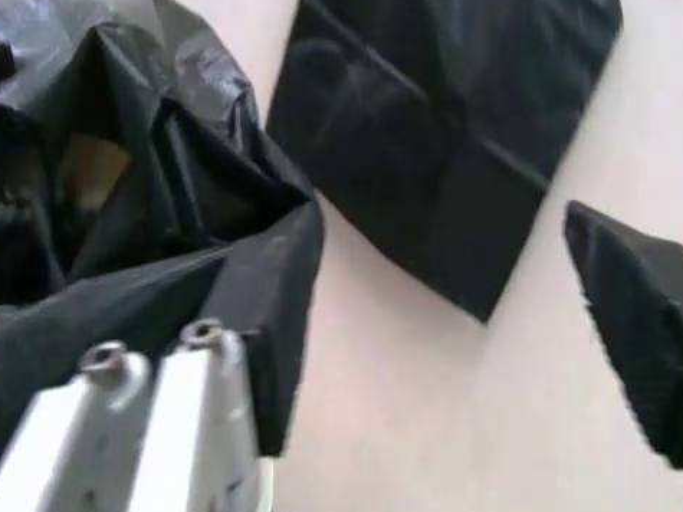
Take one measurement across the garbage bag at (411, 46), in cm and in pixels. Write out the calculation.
Physical size ≈ 28.8 cm
Endpoints: (301, 0), (580, 117)
Size in the image = sqrt((580 - 301)^2 + (117 - 0)^2) = 303 px
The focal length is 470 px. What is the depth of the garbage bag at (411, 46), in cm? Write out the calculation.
Depth = focal length * physical size / size in the image = 470 * 28.8 / 303 = 44.7 cm
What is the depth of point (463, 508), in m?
0.52
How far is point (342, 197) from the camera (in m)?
0.48
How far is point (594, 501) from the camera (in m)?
0.47
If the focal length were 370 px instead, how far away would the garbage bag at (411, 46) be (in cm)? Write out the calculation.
Depth = focal length * physical size / size in the image = 370 * 28.8 / 303 = 35.2 cm
